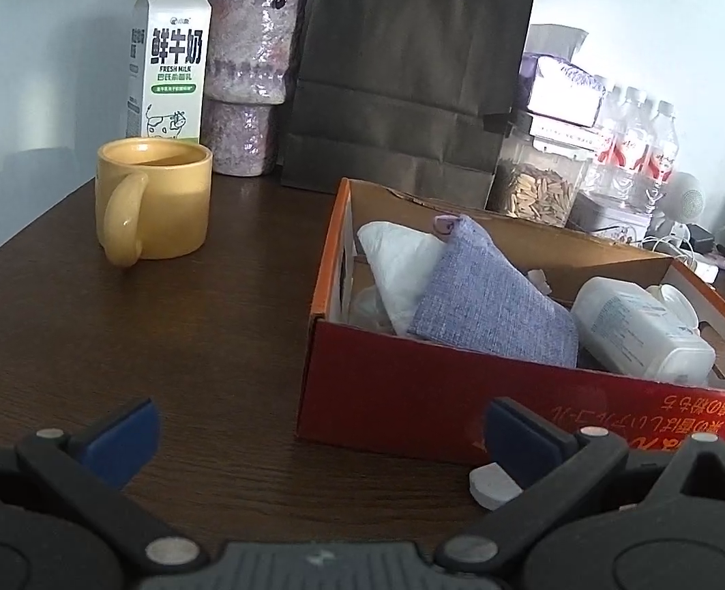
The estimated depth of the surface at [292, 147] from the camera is 57.9 centimetres.
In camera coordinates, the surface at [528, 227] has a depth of 41.9 centimetres.
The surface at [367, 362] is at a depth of 21.6 centimetres.
